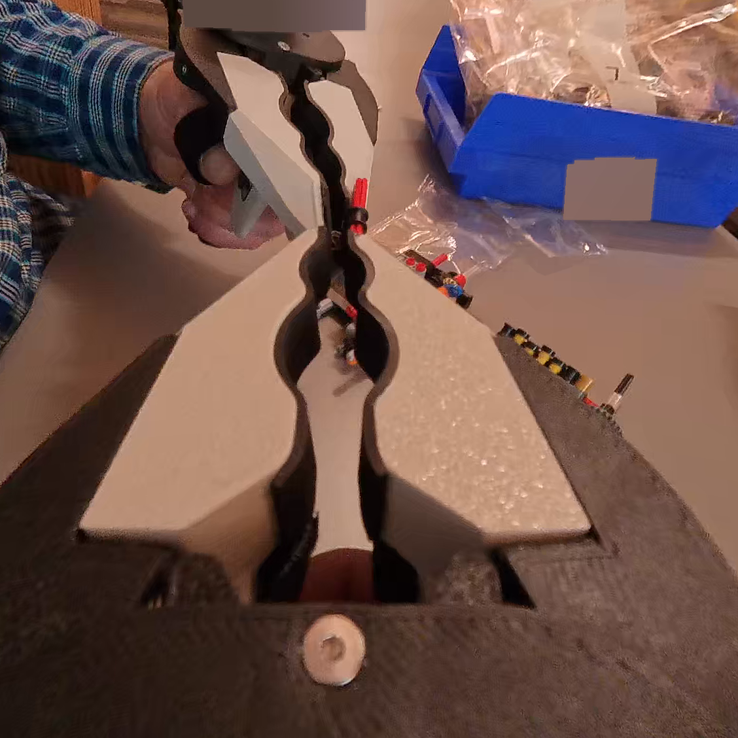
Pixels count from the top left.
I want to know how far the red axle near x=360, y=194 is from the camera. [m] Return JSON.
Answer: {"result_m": 0.176}
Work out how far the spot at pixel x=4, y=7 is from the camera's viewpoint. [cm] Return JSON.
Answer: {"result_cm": 29.4}
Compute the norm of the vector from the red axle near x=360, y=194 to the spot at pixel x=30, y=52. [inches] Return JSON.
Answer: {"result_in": 10.6}
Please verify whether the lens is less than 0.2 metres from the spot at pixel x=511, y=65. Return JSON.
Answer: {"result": false}
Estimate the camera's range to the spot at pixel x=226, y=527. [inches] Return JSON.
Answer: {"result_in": 2.7}
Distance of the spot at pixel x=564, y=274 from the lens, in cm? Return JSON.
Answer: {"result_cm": 41.8}
